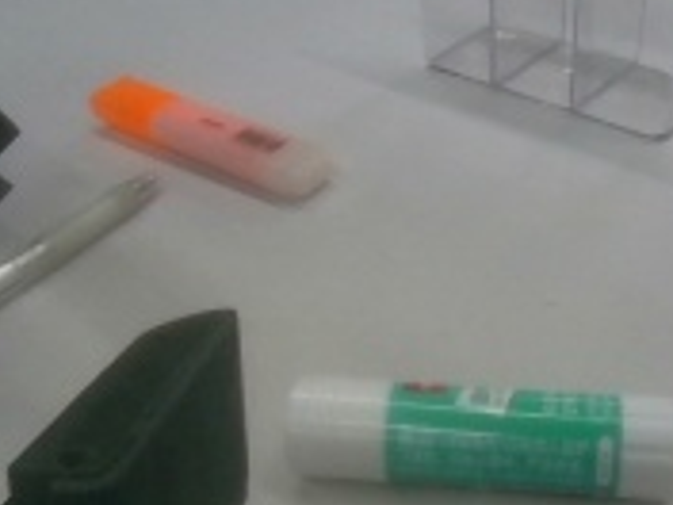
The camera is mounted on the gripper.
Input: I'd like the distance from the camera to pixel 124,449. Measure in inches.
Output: 2.7 inches
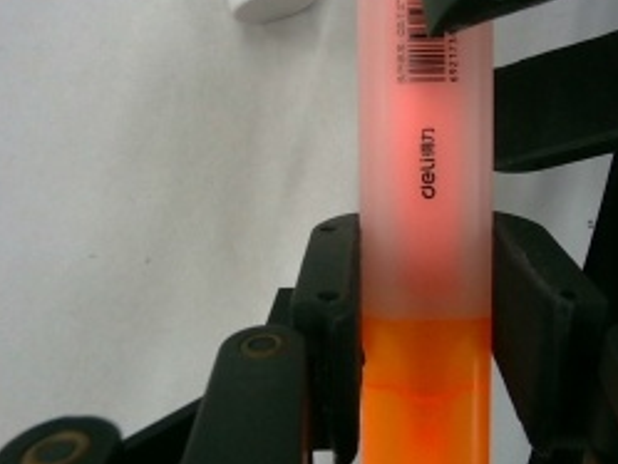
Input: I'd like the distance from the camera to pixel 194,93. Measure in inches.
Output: 6.8 inches
